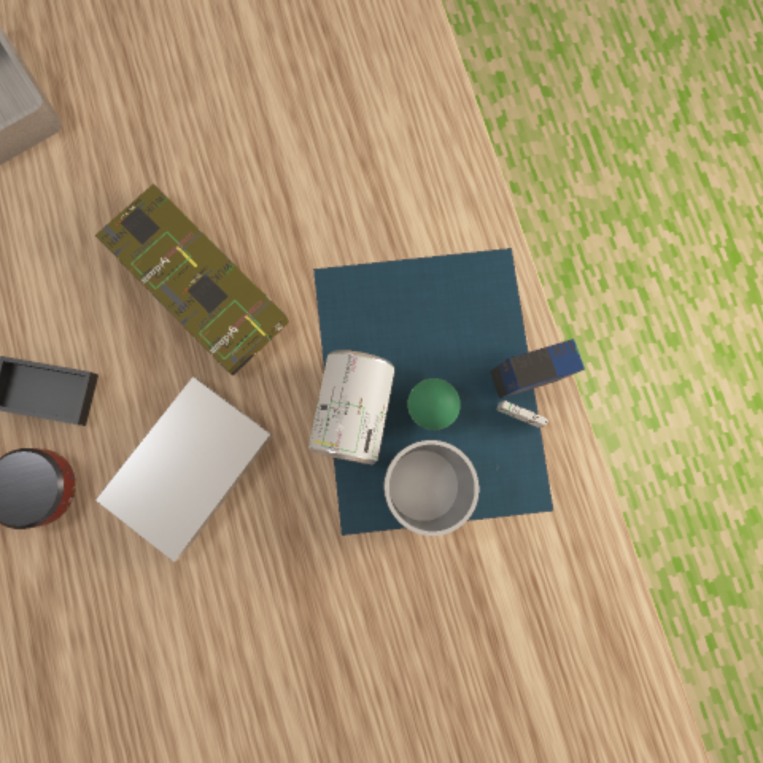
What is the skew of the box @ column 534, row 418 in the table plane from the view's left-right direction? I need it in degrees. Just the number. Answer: 23
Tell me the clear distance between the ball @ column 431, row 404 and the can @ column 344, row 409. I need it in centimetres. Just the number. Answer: 2.1
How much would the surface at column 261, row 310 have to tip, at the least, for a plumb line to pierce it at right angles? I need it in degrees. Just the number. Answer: 0
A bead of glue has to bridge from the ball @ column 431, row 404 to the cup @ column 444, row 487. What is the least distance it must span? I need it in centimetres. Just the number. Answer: 1.5
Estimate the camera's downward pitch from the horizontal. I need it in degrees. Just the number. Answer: 81
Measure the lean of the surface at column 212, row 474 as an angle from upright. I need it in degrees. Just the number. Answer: 90
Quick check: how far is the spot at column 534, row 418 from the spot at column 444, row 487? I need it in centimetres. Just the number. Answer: 12.4
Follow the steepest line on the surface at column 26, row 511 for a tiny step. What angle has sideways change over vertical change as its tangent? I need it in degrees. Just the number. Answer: 90
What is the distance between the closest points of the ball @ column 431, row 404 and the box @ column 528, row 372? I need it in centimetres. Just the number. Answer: 5.0
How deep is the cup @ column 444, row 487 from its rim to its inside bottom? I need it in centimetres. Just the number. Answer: 7.2
